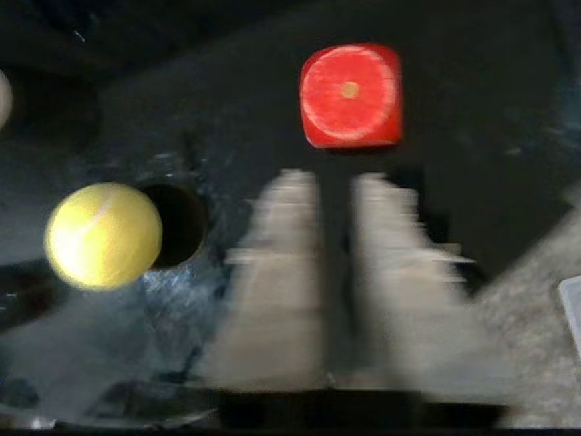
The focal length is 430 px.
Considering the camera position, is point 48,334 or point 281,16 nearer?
point 281,16

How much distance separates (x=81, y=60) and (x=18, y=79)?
6.0 cm

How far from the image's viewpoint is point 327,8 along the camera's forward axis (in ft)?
0.890

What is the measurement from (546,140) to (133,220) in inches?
9.72

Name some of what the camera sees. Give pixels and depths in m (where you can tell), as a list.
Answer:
- tennis ball [102,235]: 0.248 m
- red die [350,96]

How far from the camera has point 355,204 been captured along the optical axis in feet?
0.884

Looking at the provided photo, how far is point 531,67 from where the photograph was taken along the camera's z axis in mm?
243

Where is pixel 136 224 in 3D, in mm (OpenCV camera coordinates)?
(-94, 4, 261)

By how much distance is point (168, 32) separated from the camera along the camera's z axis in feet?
0.985

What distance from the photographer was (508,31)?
0.803 feet

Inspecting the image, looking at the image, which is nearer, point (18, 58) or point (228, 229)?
point (228, 229)

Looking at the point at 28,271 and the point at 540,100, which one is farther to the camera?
the point at 28,271

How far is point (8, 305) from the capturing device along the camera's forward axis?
0.344m

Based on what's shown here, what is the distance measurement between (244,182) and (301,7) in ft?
0.392

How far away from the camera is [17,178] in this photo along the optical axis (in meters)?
0.337

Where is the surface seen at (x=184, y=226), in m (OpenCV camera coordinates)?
(-0.075, 0.006, 0.302)

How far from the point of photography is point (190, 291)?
0.302 metres

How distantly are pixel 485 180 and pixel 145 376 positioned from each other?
269 mm
